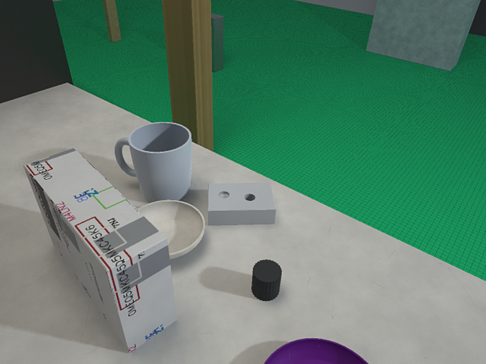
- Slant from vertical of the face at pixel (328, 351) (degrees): 45
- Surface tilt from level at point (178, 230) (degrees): 0
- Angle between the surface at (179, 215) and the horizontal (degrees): 37
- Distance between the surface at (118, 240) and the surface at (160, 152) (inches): 7
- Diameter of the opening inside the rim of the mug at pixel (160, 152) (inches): 3
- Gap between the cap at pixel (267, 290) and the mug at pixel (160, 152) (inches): 6
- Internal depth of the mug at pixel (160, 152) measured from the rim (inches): 3
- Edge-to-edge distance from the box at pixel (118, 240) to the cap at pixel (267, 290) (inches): 3
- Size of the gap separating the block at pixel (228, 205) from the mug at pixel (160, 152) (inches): 1
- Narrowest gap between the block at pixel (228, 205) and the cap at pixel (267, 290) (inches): 3
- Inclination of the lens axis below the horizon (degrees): 37
